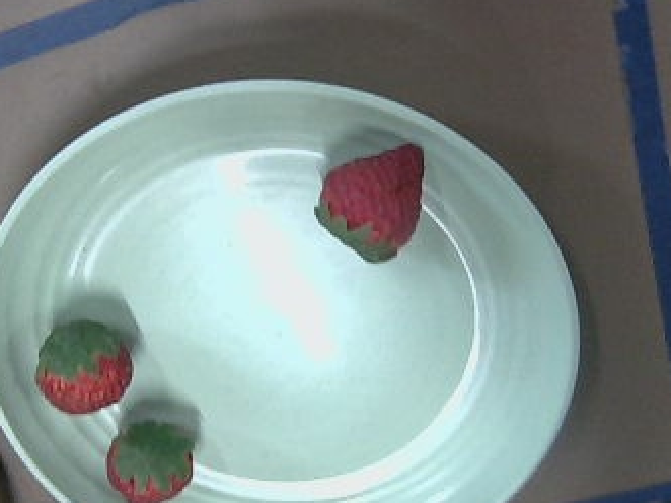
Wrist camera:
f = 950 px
Depth of the point at (x=73, y=481) from the viewer? In centimetres, please. A rough figure will do. 34 centimetres
From the viewpoint of this shot, is the pale mint plate at (x=526, y=360) under 10 centimetres away? If something is missing from the image, reply "skip". No
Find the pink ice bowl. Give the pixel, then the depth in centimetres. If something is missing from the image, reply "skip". skip
Hey, which is nearer the camera, the point at (x=613, y=191) or the point at (x=586, y=483)? The point at (x=613, y=191)
